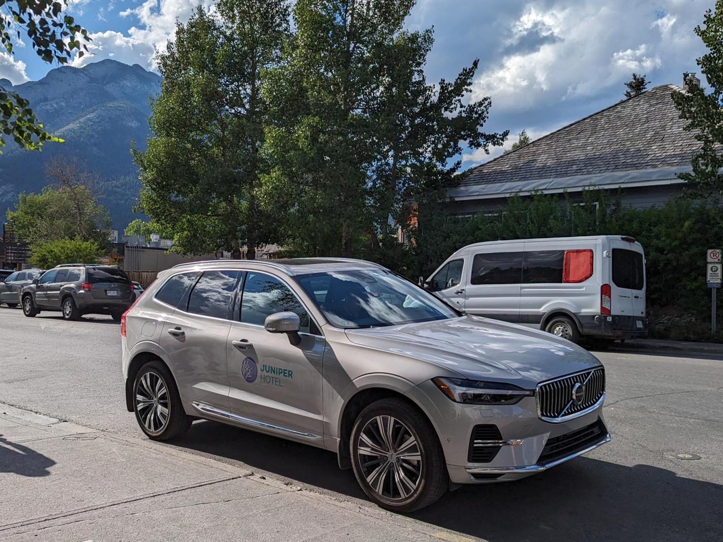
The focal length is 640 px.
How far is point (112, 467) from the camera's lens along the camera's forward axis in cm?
516

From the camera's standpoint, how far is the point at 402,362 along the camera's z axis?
411 cm

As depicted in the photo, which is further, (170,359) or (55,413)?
(55,413)

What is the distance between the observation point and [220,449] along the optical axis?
5814 mm

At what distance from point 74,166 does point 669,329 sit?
52.9m

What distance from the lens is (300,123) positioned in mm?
22043

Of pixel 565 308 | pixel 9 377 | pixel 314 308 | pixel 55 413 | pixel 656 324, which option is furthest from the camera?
pixel 656 324

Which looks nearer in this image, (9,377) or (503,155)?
(9,377)

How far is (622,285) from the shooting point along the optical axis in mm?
12912

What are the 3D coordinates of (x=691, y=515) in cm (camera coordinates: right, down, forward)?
(211, 156, 406)

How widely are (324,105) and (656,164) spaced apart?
1068 cm

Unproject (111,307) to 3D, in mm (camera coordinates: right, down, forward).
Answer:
(-7925, 1142, 20542)

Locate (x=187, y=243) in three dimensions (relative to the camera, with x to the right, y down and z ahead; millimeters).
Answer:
(-8939, -1427, 33204)

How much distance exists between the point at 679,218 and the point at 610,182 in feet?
14.3

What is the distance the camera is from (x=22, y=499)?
447 centimetres

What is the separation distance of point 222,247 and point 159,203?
3939 mm

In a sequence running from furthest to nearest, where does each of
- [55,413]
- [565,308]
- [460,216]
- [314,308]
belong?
[460,216], [565,308], [55,413], [314,308]

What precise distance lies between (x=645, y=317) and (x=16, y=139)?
11.8m

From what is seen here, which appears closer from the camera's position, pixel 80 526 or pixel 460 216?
pixel 80 526

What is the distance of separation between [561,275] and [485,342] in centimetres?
945

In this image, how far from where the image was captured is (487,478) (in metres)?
3.85

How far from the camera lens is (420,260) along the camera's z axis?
21638mm

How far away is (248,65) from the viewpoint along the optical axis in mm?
31828
